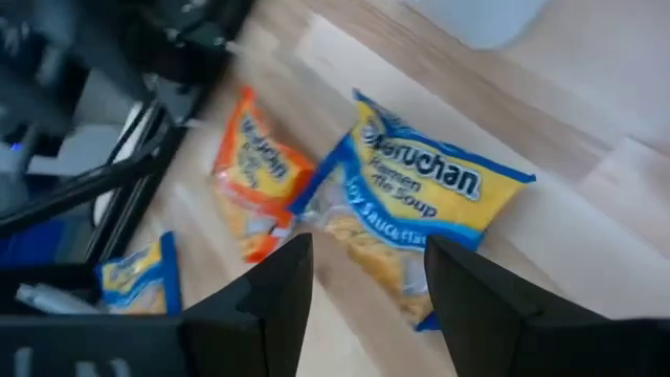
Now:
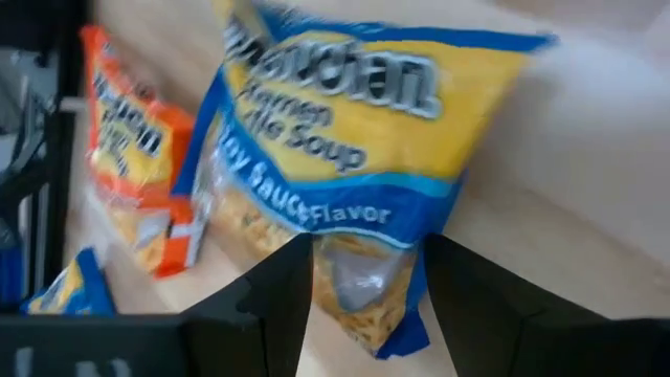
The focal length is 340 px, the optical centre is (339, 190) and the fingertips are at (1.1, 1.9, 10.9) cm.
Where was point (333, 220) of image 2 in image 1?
[412, 242]
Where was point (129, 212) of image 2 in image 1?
[244, 212]
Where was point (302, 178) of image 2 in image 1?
[399, 216]
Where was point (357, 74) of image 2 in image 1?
[440, 171]
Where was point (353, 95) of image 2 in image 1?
[436, 180]
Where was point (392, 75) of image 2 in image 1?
[458, 176]
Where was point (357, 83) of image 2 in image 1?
[439, 174]
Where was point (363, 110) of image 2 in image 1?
[440, 189]
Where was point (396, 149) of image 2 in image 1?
[454, 212]
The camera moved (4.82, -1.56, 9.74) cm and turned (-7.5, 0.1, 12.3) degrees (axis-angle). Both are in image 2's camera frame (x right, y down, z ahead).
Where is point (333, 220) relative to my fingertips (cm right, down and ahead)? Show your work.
Same point in image 1: (412, 242)
Lens distortion: small
Without the rotation = (412, 242) rotated by (7.5, -0.1, -12.3) degrees = (415, 181)
Parallax in x = 415 - 333 = 82 px
Pixels from centre = 415 - 339 = 76 px
Depth = (focal length * move right - pixels from centre * move ahead) / parallax = (340 * 4.82 - 76 * 9.74) / 82 = (1638.8 - 740.24) / 82 = 898.56 / 82 = 11.0 cm
Right of the camera = (x - centre x) * depth / focal length = (333 - 339) * 11.0 / 340 = -0.2 cm
Down from the camera = (y - centre y) * depth / focal length = (220 - 190) * 11.0 / 340 = 1.0 cm
Offset = (right, down, depth) - fingertips = (-0.2, 1.0, 11.0) - (1.1, 1.9, 10.9) = (-1.3, -0.9, 0.1) cm
Between the fingers? yes
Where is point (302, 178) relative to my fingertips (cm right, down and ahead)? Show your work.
Same point in image 1: (399, 216)
Lens distortion: small
Without the rotation = (399, 216) rotated by (7.5, -0.1, -12.3) degrees = (398, 158)
Parallax in x = 398 - 302 = 96 px
Pixels from centre = 398 - 339 = 59 px
Depth = (focal length * move right - pixels from centre * move ahead) / parallax = (340 * 4.82 - 59 * 9.74) / 96 = (1638.8 - 574.66) / 96 = 1064.14 / 96 = 11.1 cm
Right of the camera = (x - centre x) * depth / focal length = (302 - 339) * 11.1 / 340 = -1.2 cm
Down from the camera = (y - centre y) * depth / focal length = (178 - 190) * 11.1 / 340 = -0.4 cm
Offset = (right, down, depth) - fingertips = (-1.2, -0.4, 11.1) - (1.1, 1.9, 10.9) = (-2.3, -2.3, 0.2) cm
Between the fingers? no
